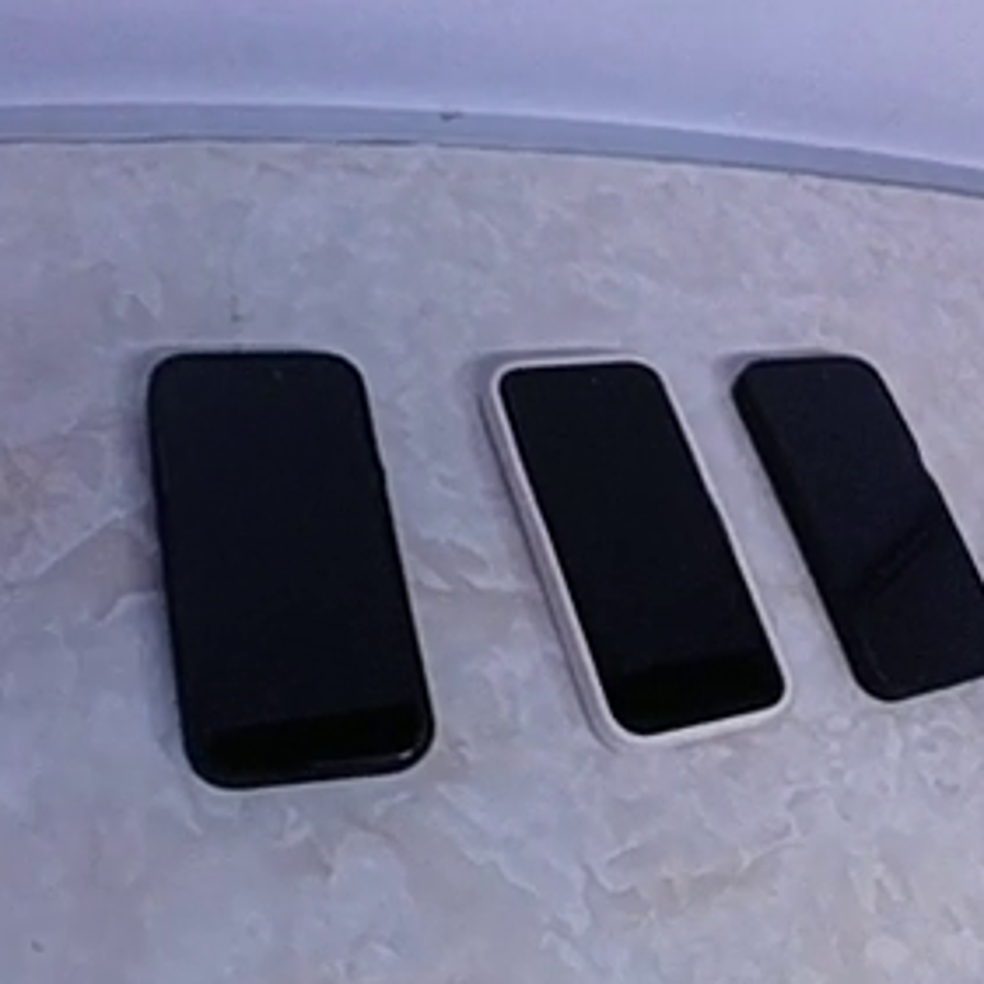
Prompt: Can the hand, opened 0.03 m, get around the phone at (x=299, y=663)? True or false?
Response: false

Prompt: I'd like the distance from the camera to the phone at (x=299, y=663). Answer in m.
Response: 0.369 m

